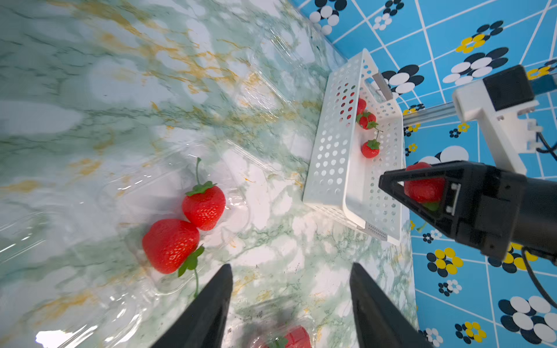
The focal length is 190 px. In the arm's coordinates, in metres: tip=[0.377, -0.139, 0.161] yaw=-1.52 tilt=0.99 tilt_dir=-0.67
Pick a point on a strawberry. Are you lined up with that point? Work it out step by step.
Strawberry: at (204, 203)
Where the gripper would land if lowered vertically: (198, 244)
Error right in the picture ≈ 0.003 m
Error up in the picture ≈ 0.034 m
Picture right, in the arm's axes = (cos(yaw), sin(yaw)) = (cos(-1.52), sin(-1.52)) = (0.051, -0.999)
Picture up, in the arm's axes = (-sin(yaw), cos(yaw)) = (0.999, 0.051)
Move = error right × picture right + error up × picture up = 0.003 × (0.051, -0.999) + 0.034 × (0.999, 0.051) = (0.034, -0.001) m
Target = tip + move = (0.377, -0.139) + (0.034, -0.001) = (0.411, -0.140) m
Length of the move = √(0.034² + (-0.001)²) = 0.034 m
Lined up (within 0.02 m)? 0.034 ≥ 0.02, so no
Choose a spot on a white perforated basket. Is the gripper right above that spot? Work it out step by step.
White perforated basket: at (343, 192)
Where the gripper would land if lowered vertically: (198, 244)
Error right in the picture ≈ 0.161 m
Error up in the picture ≈ 0.048 m
Picture right, in the arm's axes = (cos(yaw), sin(yaw)) = (cos(-1.52), sin(-1.52)) = (0.051, -0.999)
Picture up, in the arm's axes = (-sin(yaw), cos(yaw)) = (0.999, 0.051)
Move = error right × picture right + error up × picture up = 0.161 × (0.051, -0.999) + 0.048 × (0.999, 0.051) = (0.056, -0.158) m
Target = tip + move = (0.377, -0.139) + (0.056, -0.158) = (0.433, -0.297) m
Length of the move = √(0.056² + (-0.158)²) = 0.168 m
Lined up (within 0.02 m)? 0.168 ≥ 0.02, so no
